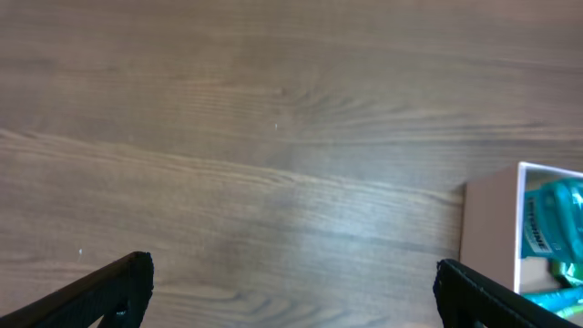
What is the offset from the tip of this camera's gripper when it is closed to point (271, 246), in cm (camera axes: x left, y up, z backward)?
(2.5, -7.0, -28.0)

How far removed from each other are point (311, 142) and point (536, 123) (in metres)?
0.32

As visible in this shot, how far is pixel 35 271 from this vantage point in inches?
14.72

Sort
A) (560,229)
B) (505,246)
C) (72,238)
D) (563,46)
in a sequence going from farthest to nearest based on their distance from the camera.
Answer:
(563,46) → (72,238) → (505,246) → (560,229)

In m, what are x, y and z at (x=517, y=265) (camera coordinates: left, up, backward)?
(-0.208, -0.093, -0.270)

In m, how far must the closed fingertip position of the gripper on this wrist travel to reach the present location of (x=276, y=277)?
0.29

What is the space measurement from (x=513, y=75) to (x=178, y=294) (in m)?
0.55

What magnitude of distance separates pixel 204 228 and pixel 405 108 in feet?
1.05

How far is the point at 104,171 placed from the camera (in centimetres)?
40.5

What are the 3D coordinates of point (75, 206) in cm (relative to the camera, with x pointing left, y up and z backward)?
(29.3, -5.6, -39.4)

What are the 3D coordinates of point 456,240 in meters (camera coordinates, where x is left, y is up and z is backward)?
(-0.208, -0.095, -0.373)

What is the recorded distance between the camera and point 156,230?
38.4 cm

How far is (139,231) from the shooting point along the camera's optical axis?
38.4cm

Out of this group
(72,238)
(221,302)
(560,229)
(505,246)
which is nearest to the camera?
(560,229)

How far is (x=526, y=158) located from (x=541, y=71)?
0.14 meters

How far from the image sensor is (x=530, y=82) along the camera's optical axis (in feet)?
1.40

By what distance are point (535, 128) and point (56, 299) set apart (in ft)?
1.73

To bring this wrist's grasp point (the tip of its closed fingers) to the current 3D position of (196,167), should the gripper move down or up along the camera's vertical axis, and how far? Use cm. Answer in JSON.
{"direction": "up", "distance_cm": 3.1}

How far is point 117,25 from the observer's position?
0.47 m

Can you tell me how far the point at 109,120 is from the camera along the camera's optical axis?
1.393 ft

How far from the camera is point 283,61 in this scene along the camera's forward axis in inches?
17.43

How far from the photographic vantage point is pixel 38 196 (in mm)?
398

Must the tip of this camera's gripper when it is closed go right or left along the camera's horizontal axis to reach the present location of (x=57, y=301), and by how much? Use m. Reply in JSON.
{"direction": "left", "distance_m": 0.048}

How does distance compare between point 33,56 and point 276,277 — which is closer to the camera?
point 276,277

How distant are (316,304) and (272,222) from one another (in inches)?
4.42

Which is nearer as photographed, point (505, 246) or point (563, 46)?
point (505, 246)

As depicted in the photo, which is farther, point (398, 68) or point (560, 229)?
point (398, 68)
